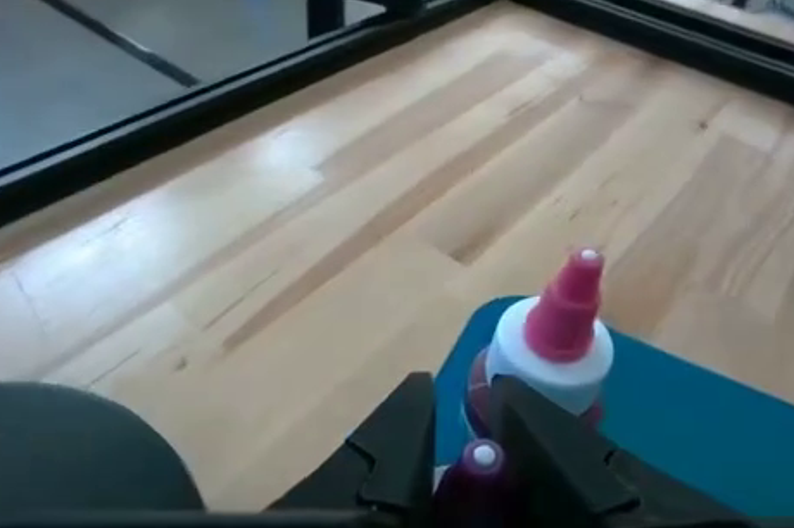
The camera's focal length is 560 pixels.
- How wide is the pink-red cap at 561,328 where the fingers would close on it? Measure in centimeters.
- 1.2 cm
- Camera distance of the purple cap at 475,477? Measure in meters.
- 0.087 m
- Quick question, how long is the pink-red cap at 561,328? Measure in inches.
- 0.9 in
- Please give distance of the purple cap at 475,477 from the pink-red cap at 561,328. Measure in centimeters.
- 4.3 cm
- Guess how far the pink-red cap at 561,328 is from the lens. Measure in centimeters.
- 11.7 cm
